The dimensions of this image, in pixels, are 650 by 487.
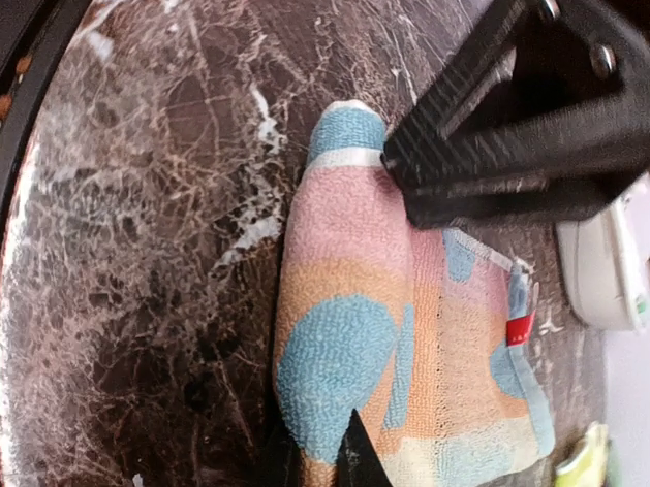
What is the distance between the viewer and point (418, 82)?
222mm

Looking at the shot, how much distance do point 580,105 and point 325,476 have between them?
0.367ft

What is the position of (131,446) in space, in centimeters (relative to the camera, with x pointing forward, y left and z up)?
(7.8, 5.4, -5.7)

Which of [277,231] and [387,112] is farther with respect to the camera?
[387,112]

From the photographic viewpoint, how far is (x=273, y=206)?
0.127 m

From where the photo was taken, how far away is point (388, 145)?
3.45 inches

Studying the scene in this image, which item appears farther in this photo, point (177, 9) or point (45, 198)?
point (177, 9)

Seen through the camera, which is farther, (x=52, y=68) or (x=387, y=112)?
(x=387, y=112)

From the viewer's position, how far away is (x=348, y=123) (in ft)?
0.353

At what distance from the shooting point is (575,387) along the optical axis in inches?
12.08

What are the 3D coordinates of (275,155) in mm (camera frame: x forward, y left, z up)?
(133, 19, 34)

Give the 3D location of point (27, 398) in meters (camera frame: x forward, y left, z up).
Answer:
(0.064, 0.078, -0.041)

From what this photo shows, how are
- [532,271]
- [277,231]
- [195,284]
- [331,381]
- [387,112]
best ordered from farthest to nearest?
[532,271] > [387,112] > [277,231] > [195,284] > [331,381]

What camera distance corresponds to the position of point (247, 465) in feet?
0.316

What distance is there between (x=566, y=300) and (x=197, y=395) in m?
0.385

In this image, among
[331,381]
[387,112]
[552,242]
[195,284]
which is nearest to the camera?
[331,381]

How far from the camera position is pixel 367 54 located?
0.633 ft

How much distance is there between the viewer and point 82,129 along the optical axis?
89mm

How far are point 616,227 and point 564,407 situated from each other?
0.610 feet

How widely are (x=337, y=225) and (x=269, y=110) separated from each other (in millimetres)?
70

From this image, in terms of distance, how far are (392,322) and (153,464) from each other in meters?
0.080

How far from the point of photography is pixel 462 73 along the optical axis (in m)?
0.081

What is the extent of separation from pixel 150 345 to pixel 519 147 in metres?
0.109
